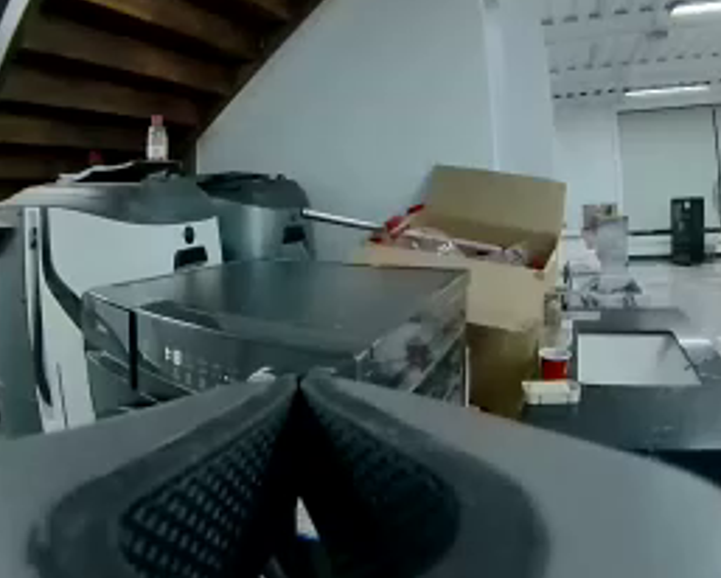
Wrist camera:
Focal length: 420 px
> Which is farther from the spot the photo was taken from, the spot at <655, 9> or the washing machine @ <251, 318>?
The spot at <655, 9> is deeper.
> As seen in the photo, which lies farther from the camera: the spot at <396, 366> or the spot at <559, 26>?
It would be the spot at <559, 26>.
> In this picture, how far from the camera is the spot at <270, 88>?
Roughly 192 centimeters from the viewpoint.
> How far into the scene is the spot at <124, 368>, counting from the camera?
65 centimeters.
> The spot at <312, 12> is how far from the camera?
Around 172 centimeters.
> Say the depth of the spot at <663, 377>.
Estimated at 98 centimeters.
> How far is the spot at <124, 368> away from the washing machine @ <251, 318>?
~25 centimeters
